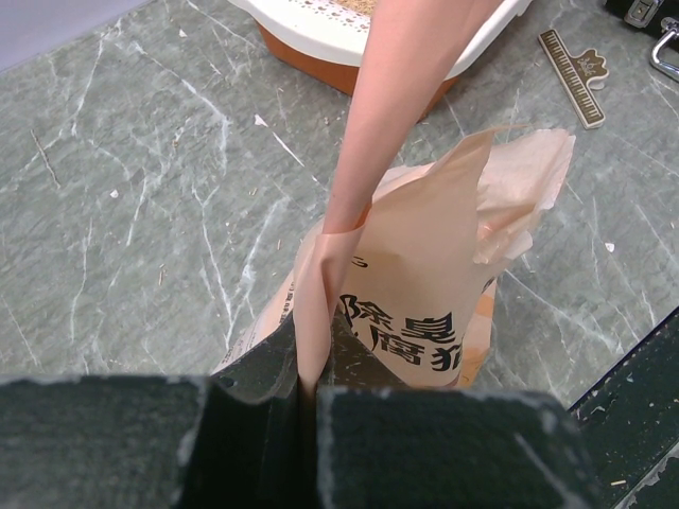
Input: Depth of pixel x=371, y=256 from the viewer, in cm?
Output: 13.9 cm.
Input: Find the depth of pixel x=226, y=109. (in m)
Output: 0.486 m.
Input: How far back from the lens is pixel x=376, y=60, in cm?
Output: 6.7 cm.
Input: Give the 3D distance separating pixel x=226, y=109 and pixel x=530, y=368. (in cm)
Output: 42.0 cm.
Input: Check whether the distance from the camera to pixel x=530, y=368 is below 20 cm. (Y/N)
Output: N.
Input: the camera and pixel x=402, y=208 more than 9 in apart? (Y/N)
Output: N.
